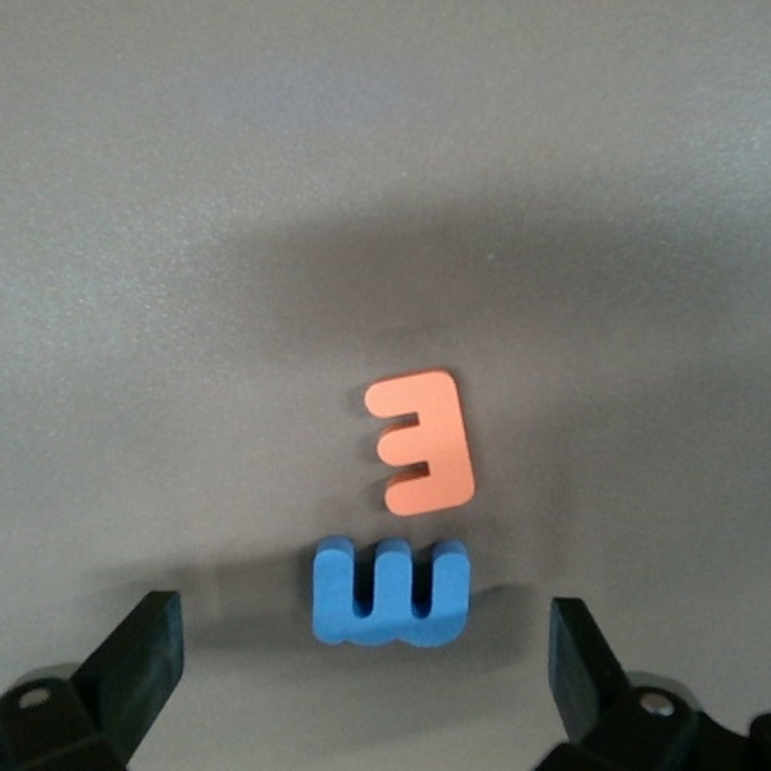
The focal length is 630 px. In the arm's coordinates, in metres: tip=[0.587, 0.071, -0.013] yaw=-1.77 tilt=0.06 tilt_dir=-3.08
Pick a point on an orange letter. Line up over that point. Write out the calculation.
Orange letter: pixel (435, 443)
Spot straight below the gripper: (366, 626)
Error right in the picture ≈ 0.018 m
Error up in the picture ≈ 0.053 m
Picture right, in the arm's axes = (cos(yaw), sin(yaw)) = (cos(-1.77), sin(-1.77)) = (-0.198, -0.980)
Picture up, in the arm's axes = (-sin(yaw), cos(yaw)) = (0.980, -0.198)
Move = error right * picture right + error up * picture up = 0.018 * (-0.198, -0.980) + 0.053 * (0.980, -0.198) = (0.048, -0.028) m
Goal = tip + move = (0.587, 0.071) + (0.048, -0.028) = (0.635, 0.043) m
Distance to move = sqrt(0.048^2 + (-0.028)^2) = 0.056 m
Already lined up (within 0.02 m)? 0.056 >= 0.02, so no
